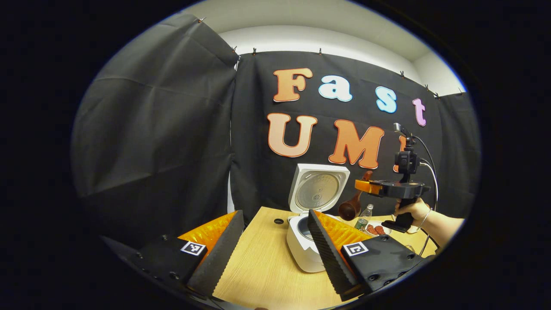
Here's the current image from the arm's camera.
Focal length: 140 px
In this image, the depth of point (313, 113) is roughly 0.835 m.
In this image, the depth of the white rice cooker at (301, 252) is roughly 0.354 m.
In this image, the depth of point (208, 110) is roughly 0.720 m.
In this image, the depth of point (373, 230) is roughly 0.533 m.
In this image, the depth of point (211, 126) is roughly 0.779 m.
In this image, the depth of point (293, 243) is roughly 0.430 m.
